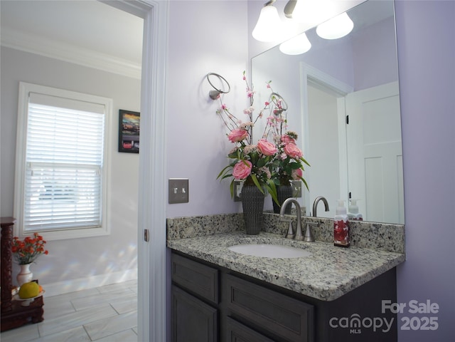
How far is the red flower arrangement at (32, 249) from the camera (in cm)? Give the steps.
Opposite edges: (11, 249), (46, 242)
Real size ≈ 33.1 cm
Apparent size = √((46 - 11)² + (249 - 242)²) = 36 px
Focal length ≈ 270 px
Depth = focal length · real size / apparent size = 270 · 33.1 / 36 = 248.2 cm
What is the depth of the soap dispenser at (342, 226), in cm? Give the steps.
Opposite edges: (341, 200), (341, 246)
Real size ≈ 19.8 cm
Apparent size = 246 - 200 = 46 px
Depth = focal length · real size / apparent size = 270 · 19.8 / 46 = 116.2 cm
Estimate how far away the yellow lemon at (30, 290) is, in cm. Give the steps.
Opposite edges: (18, 291), (40, 291)
Real size ≈ 19.2 cm
Apparent size = 40 - 18 = 22 px
Depth = focal length · real size / apparent size = 270 · 19.2 / 22 = 235.6 cm
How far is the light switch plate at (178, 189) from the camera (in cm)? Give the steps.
Opposite edges: (178, 178), (178, 203)
Real size ≈ 13.3 cm
Apparent size = 203 - 178 = 25 px
Depth = focal length · real size / apparent size = 270 · 13.3 / 25 = 143.6 cm
